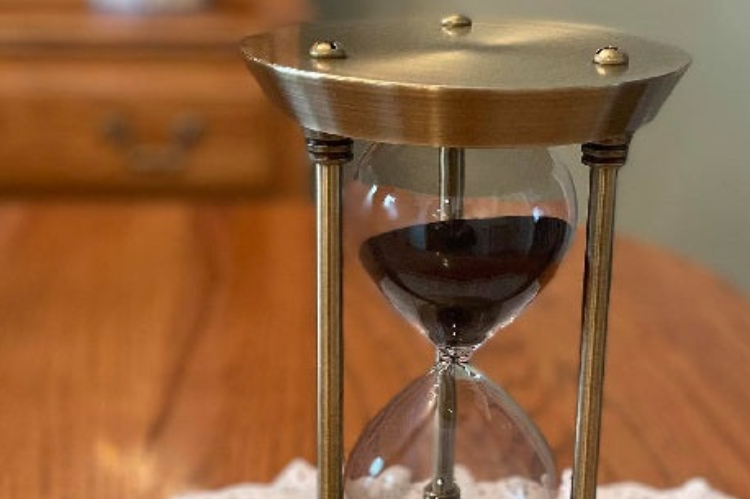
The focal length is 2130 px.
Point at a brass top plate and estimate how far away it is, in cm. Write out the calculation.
Pixel: (464, 80)
Edges: (254, 74), (670, 87)
Apparent size = √((670 − 254)² + (87 − 74)²) = 416 px
Real size ≈ 11.1 cm
Distance from the camera = focal length × real size ÷ apparent size = 2130 × 11.1 ÷ 416 = 56.8 cm
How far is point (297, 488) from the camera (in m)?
0.760
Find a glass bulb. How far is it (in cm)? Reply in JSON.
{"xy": [456, 418], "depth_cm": 64.9}
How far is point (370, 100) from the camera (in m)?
0.557
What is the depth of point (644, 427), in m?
0.823
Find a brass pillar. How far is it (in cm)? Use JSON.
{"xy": [328, 382], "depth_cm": 61.2}
